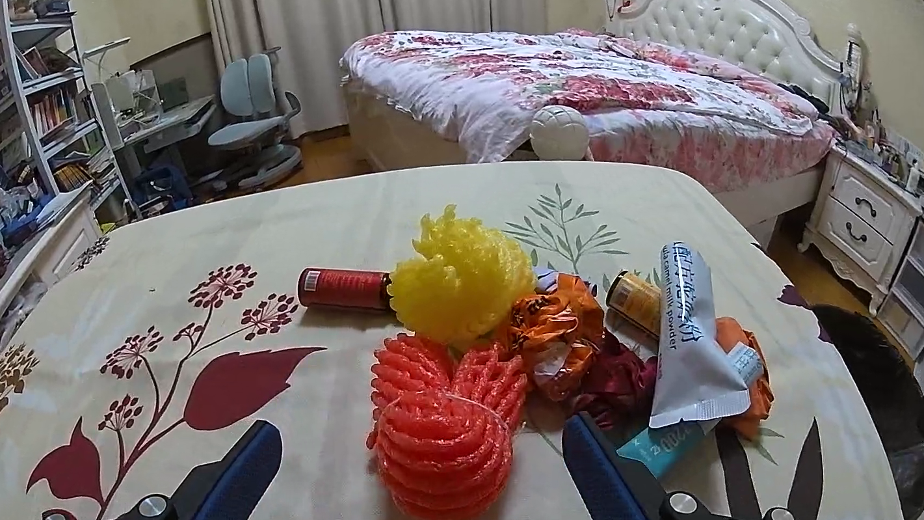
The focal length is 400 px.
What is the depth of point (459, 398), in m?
0.124
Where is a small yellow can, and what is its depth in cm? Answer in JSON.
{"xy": [633, 297], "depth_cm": 18.8}
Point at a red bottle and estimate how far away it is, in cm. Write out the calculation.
Pixel: (340, 288)
Endpoints: (343, 310), (346, 269)
Span in pixels = sqrt((346 - 343)^2 + (310 - 269)^2) = 41 px
Physical span ≈ 2.3 cm
Distance = focal length * physical span / span in pixels = 400 * 2.3 / 41 = 22.4 cm
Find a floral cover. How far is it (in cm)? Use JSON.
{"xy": [577, 87], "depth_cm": 62.1}
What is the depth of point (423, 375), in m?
0.140
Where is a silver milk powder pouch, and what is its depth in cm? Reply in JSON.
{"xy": [690, 346], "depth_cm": 13.3}
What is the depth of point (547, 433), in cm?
15.9
